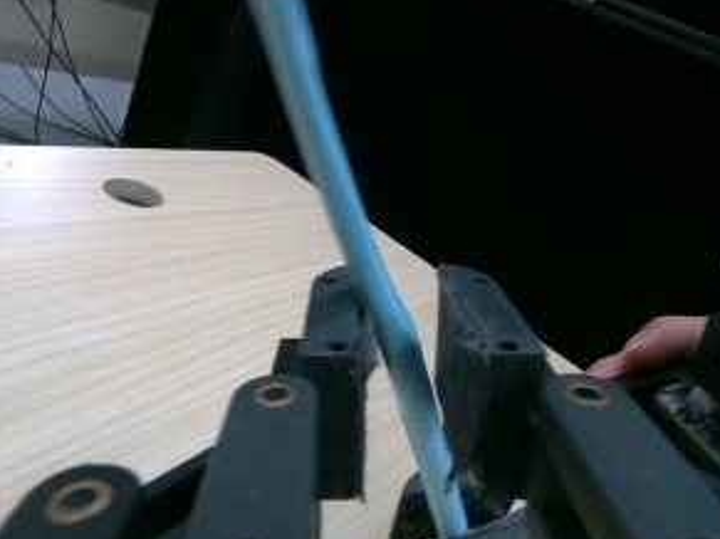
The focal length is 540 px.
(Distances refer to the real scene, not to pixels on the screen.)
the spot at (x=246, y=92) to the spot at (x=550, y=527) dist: 147.9 cm
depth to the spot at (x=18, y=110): 178.7 cm
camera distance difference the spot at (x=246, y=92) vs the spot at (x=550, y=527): 135.2 cm
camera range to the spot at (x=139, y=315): 32.7 cm
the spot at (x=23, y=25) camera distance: 140.8 cm
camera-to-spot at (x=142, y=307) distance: 33.3 cm
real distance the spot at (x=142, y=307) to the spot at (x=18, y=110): 185.6 cm
